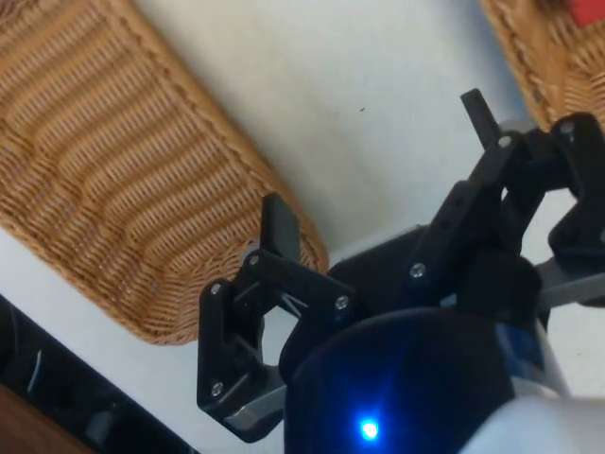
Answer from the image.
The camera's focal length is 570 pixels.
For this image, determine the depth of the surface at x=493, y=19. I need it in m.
Roughly 0.296 metres.
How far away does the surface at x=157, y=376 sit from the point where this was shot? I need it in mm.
I'd estimate 631 millimetres.
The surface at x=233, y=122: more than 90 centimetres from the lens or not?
No.
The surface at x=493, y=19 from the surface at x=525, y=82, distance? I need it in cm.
They're about 4.2 centimetres apart.
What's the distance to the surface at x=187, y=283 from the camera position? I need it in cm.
Approximately 51.1 centimetres.
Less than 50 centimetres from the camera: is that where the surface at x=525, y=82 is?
Yes.
